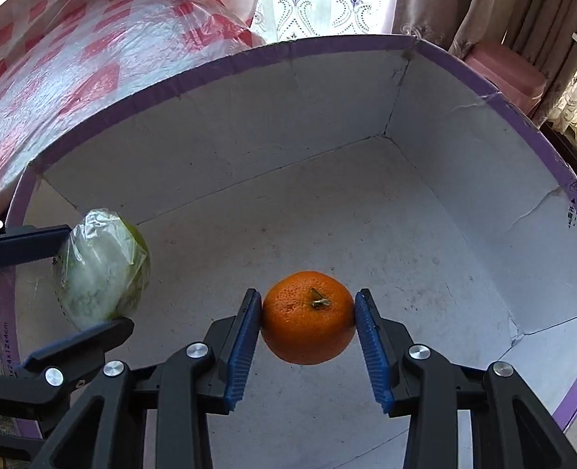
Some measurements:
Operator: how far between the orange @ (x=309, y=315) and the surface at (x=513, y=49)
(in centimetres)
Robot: Roughly 142.3 centimetres.
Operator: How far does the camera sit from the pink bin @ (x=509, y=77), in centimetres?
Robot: Roughly 57.2 centimetres.
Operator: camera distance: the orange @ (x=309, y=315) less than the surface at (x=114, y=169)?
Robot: Yes.
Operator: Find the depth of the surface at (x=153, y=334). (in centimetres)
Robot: Roughly 18.9 centimetres.
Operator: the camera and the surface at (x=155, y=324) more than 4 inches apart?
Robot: Yes.
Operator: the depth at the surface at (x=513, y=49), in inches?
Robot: Roughly 29.4 inches.
